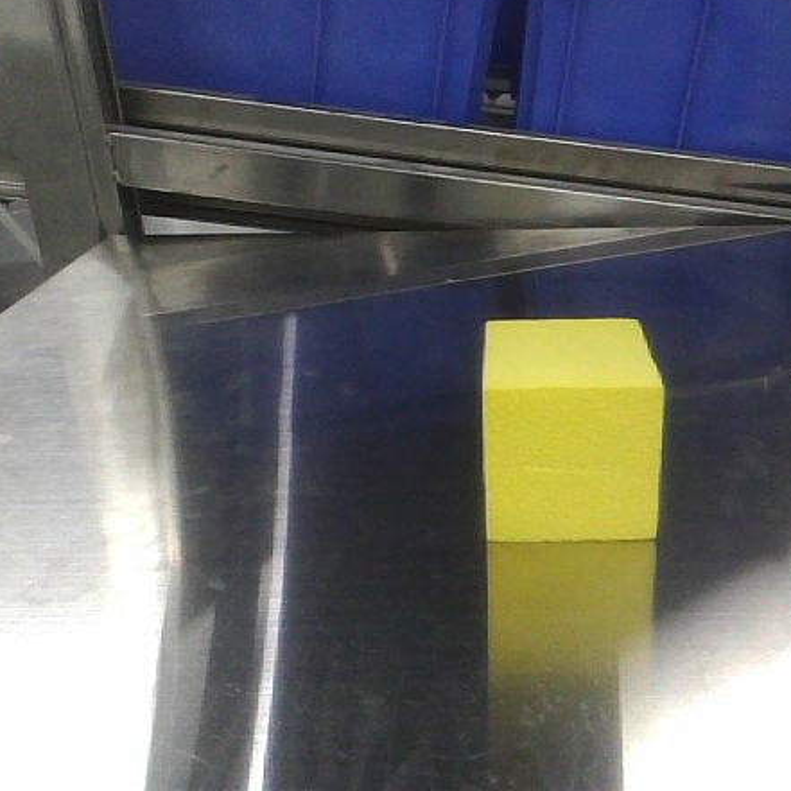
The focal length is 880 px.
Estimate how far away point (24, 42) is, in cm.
61.4
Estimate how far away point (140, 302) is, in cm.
69.8
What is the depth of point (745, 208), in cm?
70.6
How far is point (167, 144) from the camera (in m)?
0.672
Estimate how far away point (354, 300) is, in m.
0.742
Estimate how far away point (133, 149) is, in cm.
66.0
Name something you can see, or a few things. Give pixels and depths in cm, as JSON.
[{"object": "stainless steel shelf rack", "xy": [63, 194], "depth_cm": 65.8}]
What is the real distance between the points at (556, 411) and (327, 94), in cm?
53.4
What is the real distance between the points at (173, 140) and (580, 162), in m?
0.317
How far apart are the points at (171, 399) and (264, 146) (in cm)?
24.1
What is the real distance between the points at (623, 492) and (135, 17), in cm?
61.8
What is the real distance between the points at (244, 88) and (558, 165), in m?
0.270
